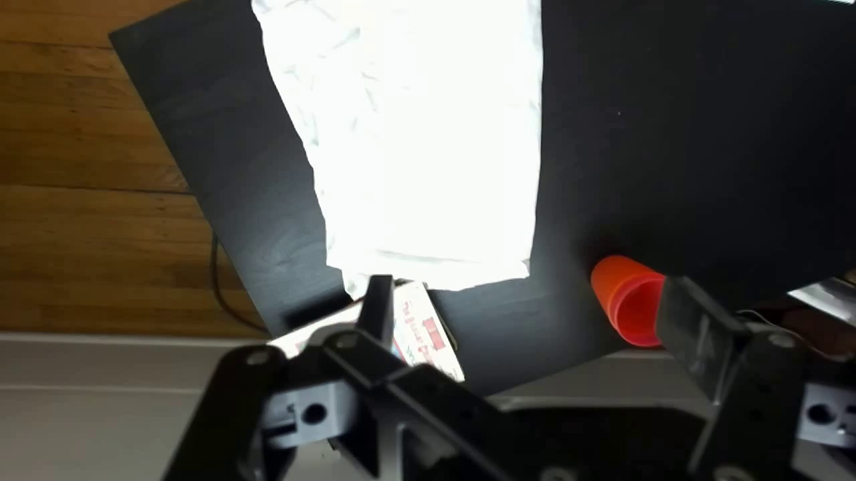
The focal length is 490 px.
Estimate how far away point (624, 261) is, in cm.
57.0
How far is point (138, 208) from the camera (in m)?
1.04
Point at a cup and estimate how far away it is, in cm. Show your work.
Pixel: (618, 294)
Endpoints: (623, 339), (629, 258)
Apparent size = √((629 − 623)² + (339 − 258)²) = 81 px
True size ≈ 9.3 cm
Depth = focal length × true size ÷ apparent size = 490 × 9.3 ÷ 81 = 56.3 cm
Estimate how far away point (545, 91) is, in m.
0.52
